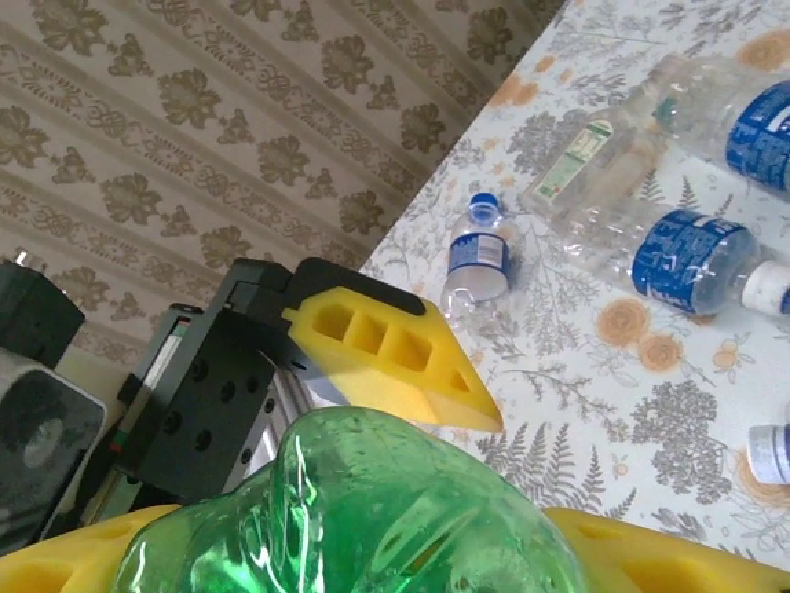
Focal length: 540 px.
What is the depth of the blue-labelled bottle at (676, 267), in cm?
35.8
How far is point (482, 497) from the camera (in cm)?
6.8
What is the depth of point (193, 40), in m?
0.590
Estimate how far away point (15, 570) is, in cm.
7.1
